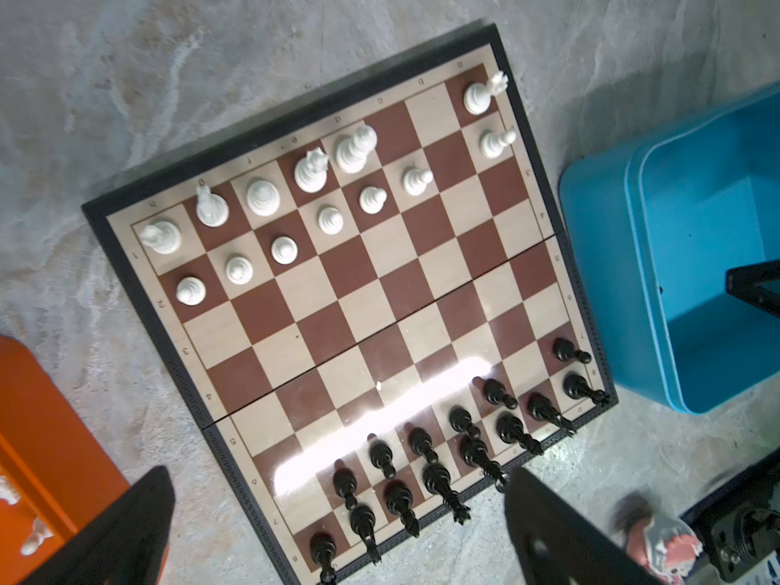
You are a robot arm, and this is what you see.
Is the orange tray @ 8,394 within a radius of 8.3cm around the gripper fingertips?

No.

fingers to the board @ 359,308 how far
No need to be exact.

15cm.

